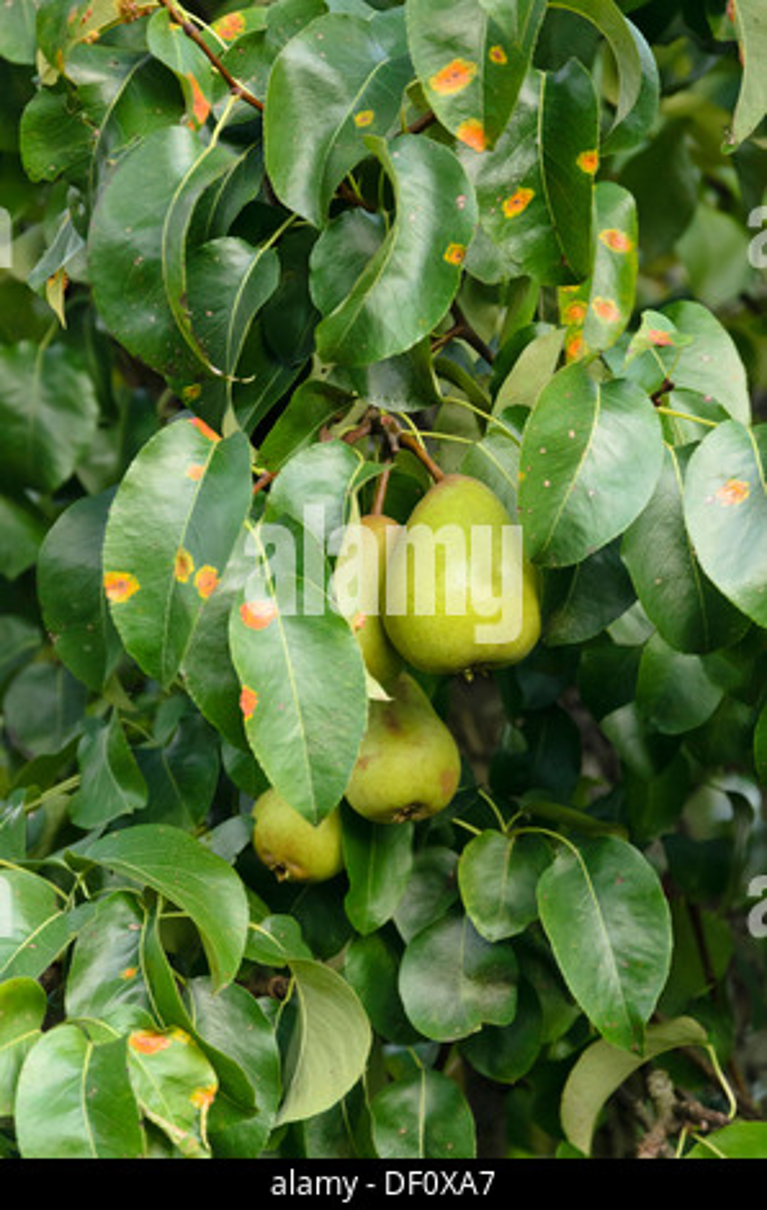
How wide is the green pear at (x=462, y=583) where the fingers would close on it?
=> 60 millimeters
What's the grasp width for the green leaf at (x=299, y=686)?
=> 47 millimeters
Check the length of the green leaf at (x=299, y=686).
=> 111 millimeters
Depth reading at the green leaf at (x=299, y=686)?
=> 913 millimeters
